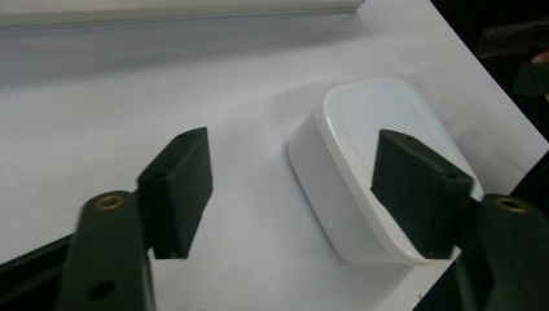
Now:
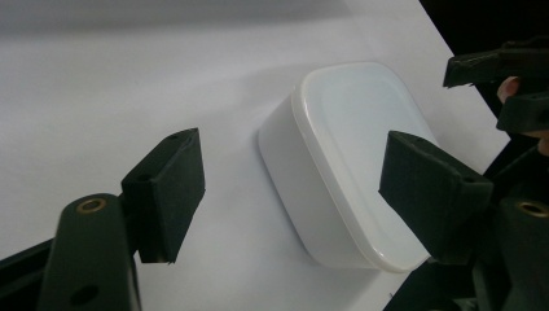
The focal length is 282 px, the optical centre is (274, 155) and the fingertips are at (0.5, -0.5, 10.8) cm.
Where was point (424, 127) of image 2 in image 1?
[444, 138]
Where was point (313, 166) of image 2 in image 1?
[337, 170]
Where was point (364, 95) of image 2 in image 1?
[382, 107]
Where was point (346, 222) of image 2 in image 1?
[368, 218]
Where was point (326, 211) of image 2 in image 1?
[351, 211]
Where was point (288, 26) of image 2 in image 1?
[312, 50]
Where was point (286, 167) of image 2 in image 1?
[314, 173]
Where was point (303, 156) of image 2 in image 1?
[328, 162]
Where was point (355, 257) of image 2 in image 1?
[380, 252]
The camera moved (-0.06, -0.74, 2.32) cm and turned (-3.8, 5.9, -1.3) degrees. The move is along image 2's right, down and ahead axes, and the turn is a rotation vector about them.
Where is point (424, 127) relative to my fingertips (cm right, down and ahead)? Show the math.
Same point in image 1: (444, 138)
Lens distortion: small
Without the rotation = (444, 138) rotated by (3.8, -5.9, 1.3) degrees = (408, 124)
Parallax in x = 408 - 424 = -16 px
Pixels from centre = 408 - 274 = 134 px
Depth = (focal length · move right - pixels from centre · move ahead) / parallax = (282 · (-0.06) - 134 · 2.32) / (-16) = (-16.92 - 310.88) / (-16) = -327.8 / (-16) = 20.5 cm
Right of the camera = (x - centre x) · depth / focal length = (424 - 274) · 20.5 / 282 = 10.9 cm
Down from the camera = (y - centre y) · depth / focal length = (127 - 155) · 20.5 / 282 = -2.0 cm
Offset = (right, down, depth) - fingertips = (10.9, -2.0, 20.5) - (0.5, -0.5, 10.8) = (10.4, -1.5, 9.7) cm
Is that point where the fingertips would close? no
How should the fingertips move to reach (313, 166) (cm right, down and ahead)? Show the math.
Same point in image 1: (337, 170)
Lens distortion: small
Without the rotation = (337, 170) rotated by (3.8, -5.9, 1.3) degrees = (307, 152)
Parallax in y = 152 - 166 = -14 px
Pixels from centre = 152 - 155 = -3 px
Depth = (focal length · move down - pixels from centre · move ahead) / parallax = (282 · (-0.74) - (-3) · 2.32) / (-14) = (-208.68 - (-6.96)) / (-14) = -201.72 / (-14) = 14.4 cm
Right of the camera = (x - centre x) · depth / focal length = (313 - 274) · 14.4 / 282 = 2.0 cm
Down from the camera = (y - centre y) · depth / focal length = (166 - 155) · 14.4 / 282 = 0.6 cm
Offset = (right, down, depth) - fingertips = (2.0, 0.6, 14.4) - (0.5, -0.5, 10.8) = (1.5, 1.1, 3.6) cm
Is that point where the fingertips would close? no
